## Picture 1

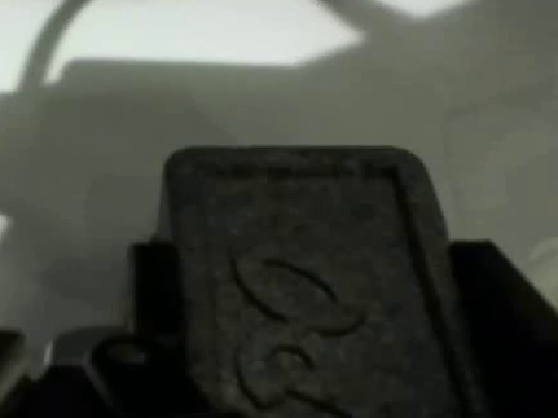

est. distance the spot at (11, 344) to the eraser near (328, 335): 52 millimetres.
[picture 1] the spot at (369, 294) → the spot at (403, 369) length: 14 millimetres.
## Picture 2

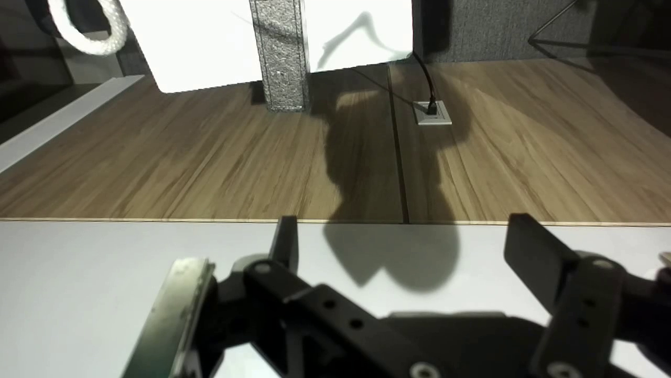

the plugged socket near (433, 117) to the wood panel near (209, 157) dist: 562 millimetres.
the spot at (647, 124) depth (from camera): 881 millimetres.
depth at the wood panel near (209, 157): 890 millimetres.
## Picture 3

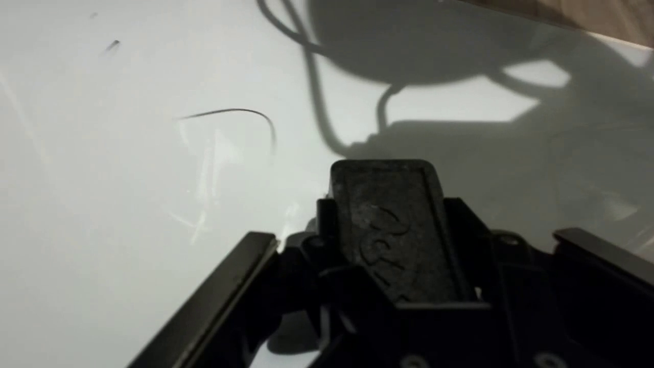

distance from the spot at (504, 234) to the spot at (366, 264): 49 millimetres.
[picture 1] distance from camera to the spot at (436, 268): 159 millimetres.
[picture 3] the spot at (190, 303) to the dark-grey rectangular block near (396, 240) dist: 80 millimetres.
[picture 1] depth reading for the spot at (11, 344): 117 millimetres.
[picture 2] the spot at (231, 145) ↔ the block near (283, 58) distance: 574 millimetres.
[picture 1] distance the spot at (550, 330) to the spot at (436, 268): 23 millimetres.
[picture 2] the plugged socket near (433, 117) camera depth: 987 millimetres.
